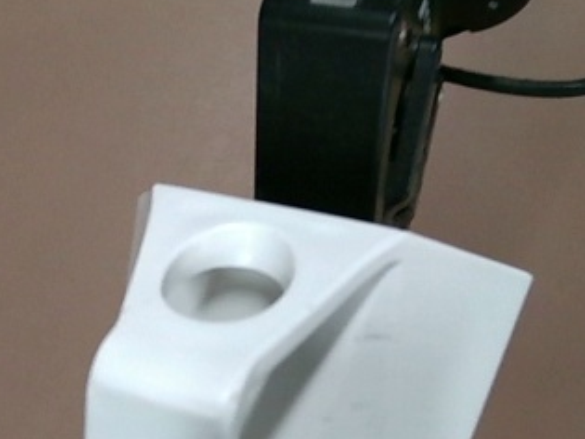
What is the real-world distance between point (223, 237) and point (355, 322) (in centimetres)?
3.1

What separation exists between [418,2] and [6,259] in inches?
19.03

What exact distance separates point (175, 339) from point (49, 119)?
0.550m

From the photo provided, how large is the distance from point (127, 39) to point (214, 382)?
58.5 centimetres

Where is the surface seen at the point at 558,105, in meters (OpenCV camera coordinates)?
(0.248, -0.105, 0.684)

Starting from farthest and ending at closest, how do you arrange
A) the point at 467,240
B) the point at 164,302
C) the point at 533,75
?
the point at 533,75 > the point at 467,240 > the point at 164,302

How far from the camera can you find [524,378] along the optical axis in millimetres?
611

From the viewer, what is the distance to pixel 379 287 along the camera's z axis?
140 mm

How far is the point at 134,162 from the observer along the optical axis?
2.044ft

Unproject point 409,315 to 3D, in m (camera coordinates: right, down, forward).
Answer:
(0.024, 0.020, 0.147)

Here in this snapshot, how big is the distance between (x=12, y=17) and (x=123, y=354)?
1.992 feet

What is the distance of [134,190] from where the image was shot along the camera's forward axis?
61.6cm

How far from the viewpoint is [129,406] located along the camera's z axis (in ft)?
0.376

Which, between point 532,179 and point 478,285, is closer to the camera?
point 478,285

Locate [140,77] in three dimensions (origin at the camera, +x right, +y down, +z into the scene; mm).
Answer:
(-135, -124, 644)

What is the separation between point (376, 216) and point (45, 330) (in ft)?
1.460

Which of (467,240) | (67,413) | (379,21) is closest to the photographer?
(379,21)

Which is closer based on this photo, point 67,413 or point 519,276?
point 519,276

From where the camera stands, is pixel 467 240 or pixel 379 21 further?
pixel 467 240

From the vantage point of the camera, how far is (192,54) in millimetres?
656

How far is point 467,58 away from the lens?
687 mm

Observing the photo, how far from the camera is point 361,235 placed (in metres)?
0.138

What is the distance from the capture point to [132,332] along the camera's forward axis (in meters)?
0.120
